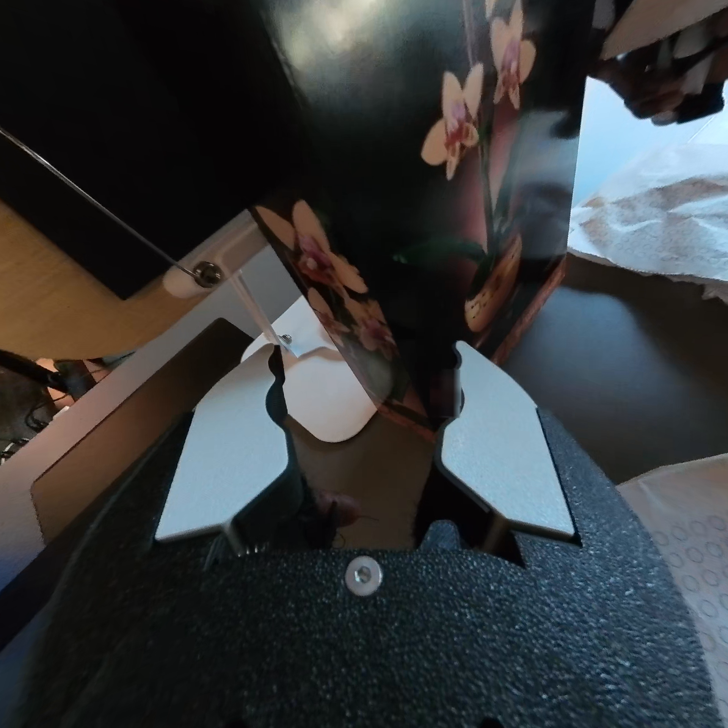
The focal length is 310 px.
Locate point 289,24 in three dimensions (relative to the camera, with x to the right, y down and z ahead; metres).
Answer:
(-0.016, -0.072, 0.064)

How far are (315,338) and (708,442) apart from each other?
297mm

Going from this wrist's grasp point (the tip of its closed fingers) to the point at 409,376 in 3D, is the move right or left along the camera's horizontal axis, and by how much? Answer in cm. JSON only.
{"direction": "right", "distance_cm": 2.2}

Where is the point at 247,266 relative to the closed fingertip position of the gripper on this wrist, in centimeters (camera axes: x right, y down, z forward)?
(-16.4, -12.9, 28.6)

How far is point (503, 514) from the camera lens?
0.203 ft

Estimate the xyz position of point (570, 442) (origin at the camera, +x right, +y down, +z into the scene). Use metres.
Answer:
(0.052, 0.020, 0.078)

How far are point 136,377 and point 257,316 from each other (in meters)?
0.225

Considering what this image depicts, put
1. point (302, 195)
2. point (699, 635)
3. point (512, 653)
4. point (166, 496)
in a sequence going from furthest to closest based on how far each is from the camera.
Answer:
point (699, 635)
point (302, 195)
point (166, 496)
point (512, 653)

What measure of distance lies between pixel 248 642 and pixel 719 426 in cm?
27.9

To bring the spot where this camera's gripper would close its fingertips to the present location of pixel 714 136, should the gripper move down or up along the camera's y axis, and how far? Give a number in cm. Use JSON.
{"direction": "up", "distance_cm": 23.6}

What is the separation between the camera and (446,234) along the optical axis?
12.4cm

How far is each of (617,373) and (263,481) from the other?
259mm

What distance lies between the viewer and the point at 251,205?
0.387 ft

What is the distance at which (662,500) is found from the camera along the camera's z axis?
6.01 inches

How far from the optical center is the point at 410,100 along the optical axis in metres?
0.091

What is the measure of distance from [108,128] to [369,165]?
0.338 feet

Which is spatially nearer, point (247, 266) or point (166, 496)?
point (166, 496)

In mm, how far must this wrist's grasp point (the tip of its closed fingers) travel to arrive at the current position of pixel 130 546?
106

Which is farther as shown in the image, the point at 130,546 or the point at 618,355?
the point at 618,355

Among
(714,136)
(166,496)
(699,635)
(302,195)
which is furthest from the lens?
(714,136)

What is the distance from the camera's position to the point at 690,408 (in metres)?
0.199

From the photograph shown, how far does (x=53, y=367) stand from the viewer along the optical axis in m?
1.571

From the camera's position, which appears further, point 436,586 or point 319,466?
point 319,466

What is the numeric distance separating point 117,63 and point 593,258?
0.336m

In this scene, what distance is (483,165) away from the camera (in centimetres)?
12.6

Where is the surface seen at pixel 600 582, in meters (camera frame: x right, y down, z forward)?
(0.040, 0.037, 0.052)

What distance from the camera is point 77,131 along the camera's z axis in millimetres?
108
